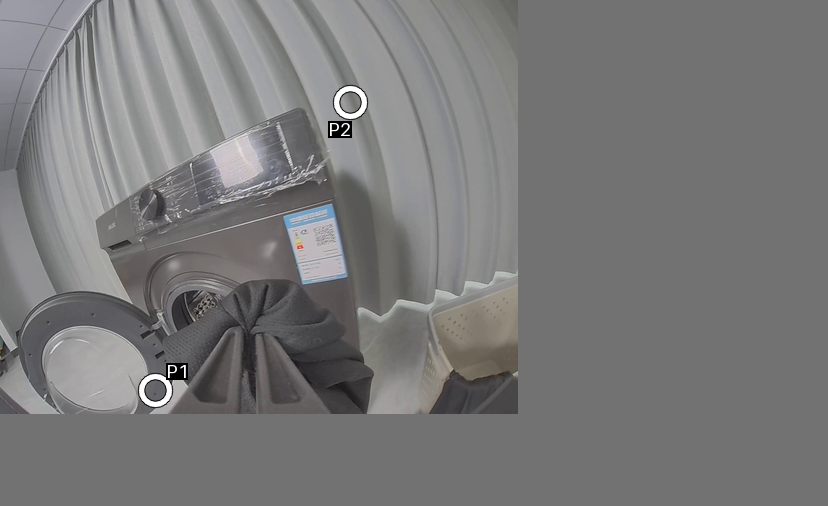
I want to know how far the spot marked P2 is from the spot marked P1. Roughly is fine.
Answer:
1181 mm
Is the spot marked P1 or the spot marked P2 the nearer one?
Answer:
The spot marked P1
